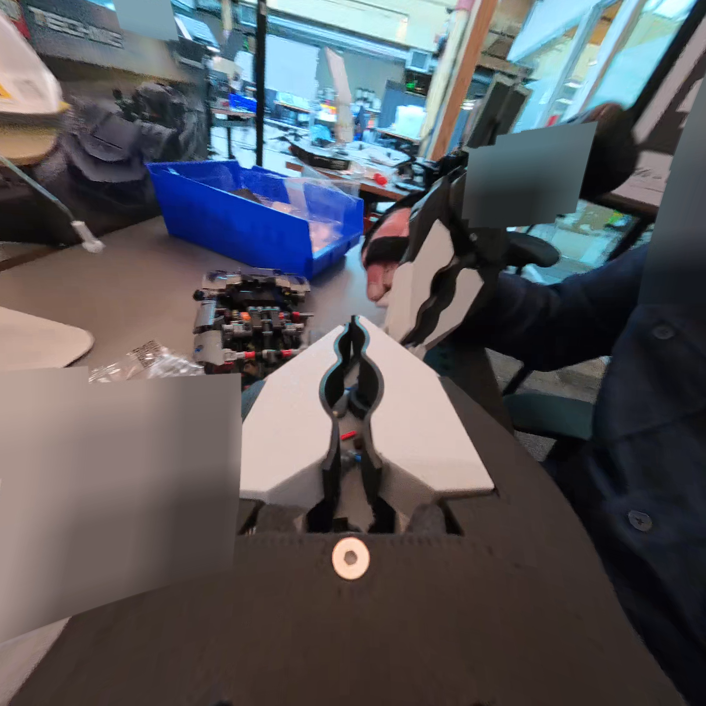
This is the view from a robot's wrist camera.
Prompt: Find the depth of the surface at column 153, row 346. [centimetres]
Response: 23.2

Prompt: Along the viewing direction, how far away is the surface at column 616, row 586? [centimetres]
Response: 23.8

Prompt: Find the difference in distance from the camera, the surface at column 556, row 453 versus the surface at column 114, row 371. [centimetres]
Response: 31.8

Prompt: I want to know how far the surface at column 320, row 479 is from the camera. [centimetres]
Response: 7.1

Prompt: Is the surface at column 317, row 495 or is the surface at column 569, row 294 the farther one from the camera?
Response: surface at column 569, row 294

